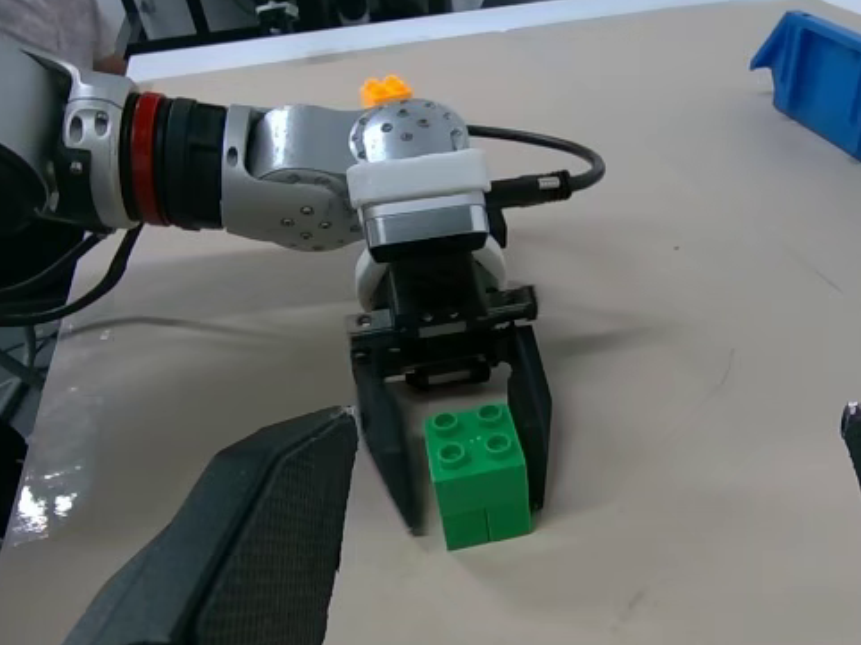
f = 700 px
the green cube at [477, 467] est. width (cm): 3
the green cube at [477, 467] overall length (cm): 5
